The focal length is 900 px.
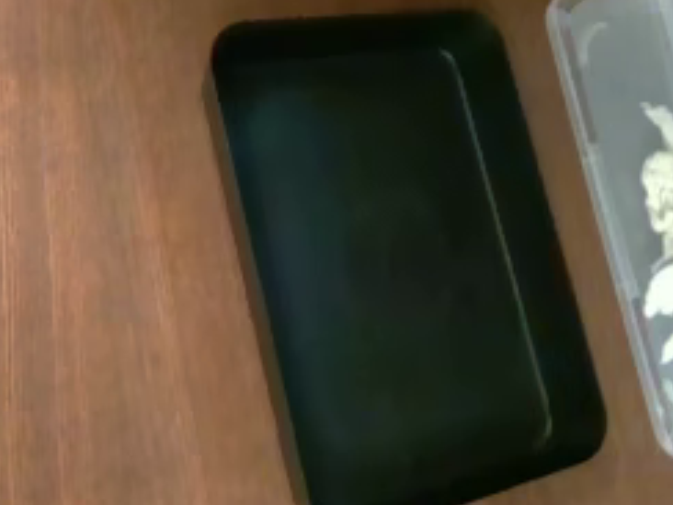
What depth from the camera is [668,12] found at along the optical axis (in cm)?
53.7

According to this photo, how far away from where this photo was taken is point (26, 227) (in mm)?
440

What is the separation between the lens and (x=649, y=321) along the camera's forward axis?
571mm

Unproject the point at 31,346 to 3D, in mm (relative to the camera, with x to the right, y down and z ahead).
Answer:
(-144, 44, 431)

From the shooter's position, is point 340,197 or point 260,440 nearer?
point 260,440

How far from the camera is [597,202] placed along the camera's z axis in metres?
0.581

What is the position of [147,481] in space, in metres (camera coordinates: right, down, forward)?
(-0.091, 0.110, 0.441)

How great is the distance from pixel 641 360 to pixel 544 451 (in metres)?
0.097

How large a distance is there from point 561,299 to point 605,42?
19.1 centimetres

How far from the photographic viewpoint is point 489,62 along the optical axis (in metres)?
0.546

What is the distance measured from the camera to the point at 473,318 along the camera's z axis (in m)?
0.528

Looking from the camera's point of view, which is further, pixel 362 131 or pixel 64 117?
pixel 362 131

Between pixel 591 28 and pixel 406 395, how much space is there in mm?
285

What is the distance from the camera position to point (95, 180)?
45.8 centimetres

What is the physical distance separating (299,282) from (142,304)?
0.280 ft

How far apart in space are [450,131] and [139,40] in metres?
0.193

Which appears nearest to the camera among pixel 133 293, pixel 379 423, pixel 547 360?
pixel 133 293

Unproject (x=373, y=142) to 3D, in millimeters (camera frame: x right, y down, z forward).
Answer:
(22, -65, 525)

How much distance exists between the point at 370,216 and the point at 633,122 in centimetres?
21.0

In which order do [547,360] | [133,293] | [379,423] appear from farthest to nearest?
[547,360] > [379,423] > [133,293]

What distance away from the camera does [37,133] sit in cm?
45.0

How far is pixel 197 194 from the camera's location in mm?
478

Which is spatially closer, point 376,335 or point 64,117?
point 64,117
